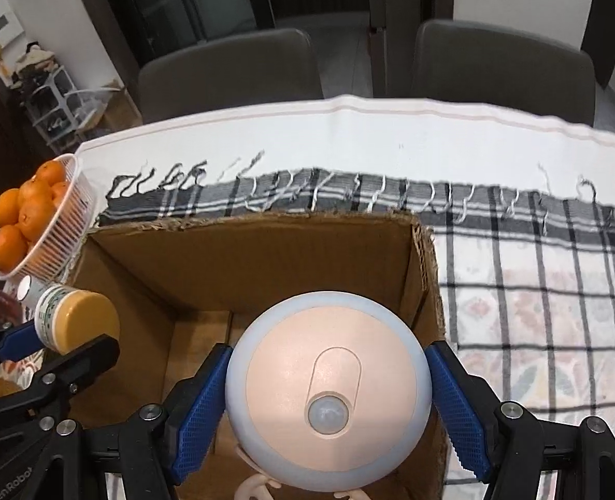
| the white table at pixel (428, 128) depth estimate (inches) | 15.8 |
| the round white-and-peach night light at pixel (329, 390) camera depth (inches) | 3.3 |
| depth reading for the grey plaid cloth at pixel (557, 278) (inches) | 10.2 |
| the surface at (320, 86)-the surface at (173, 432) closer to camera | surface at (173, 432) |
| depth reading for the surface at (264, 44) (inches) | 17.5 |
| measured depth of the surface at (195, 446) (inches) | 2.8 |
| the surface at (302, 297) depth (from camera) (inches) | 4.3 |
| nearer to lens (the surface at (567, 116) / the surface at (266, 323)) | surface at (266, 323) |
